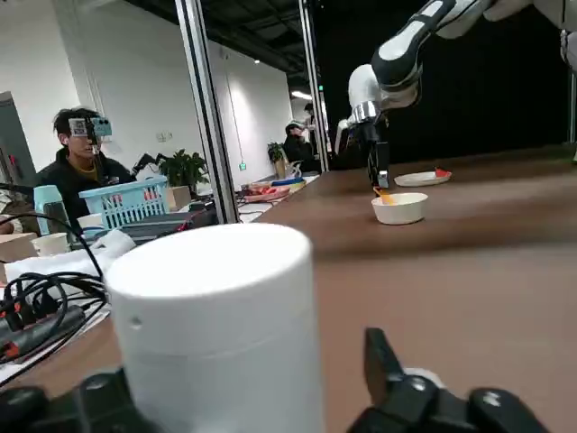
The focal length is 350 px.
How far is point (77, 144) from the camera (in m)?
1.424
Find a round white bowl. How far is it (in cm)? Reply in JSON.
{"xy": [407, 211], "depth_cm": 71.4}
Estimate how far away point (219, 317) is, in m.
0.087
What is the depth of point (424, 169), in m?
1.467
